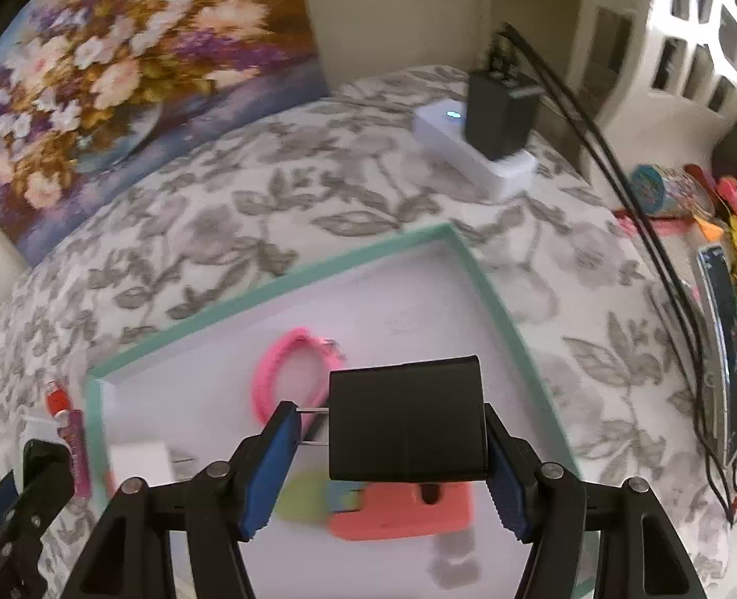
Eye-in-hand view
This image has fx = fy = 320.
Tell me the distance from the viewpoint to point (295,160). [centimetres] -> It's roughly 28.2 cm from the lens.
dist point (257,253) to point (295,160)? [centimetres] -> It's about 11.1 cm.
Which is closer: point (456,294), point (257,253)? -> Point (456,294) is closer.
